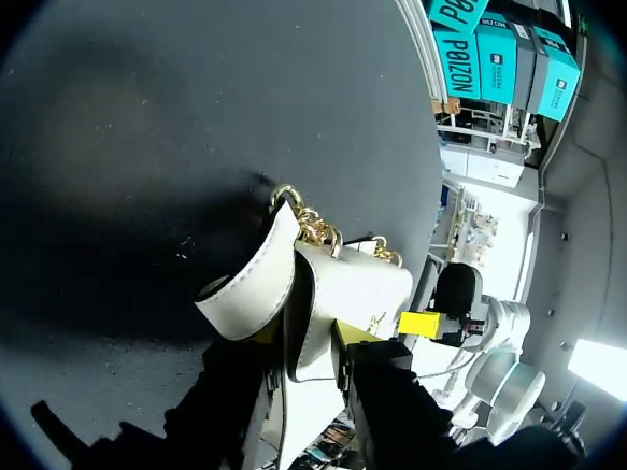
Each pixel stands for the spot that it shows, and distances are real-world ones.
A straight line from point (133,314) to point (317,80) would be 15.2 cm long.
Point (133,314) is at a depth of 6.4 cm.
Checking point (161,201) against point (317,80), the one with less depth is point (161,201).
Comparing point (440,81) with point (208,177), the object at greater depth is point (440,81).
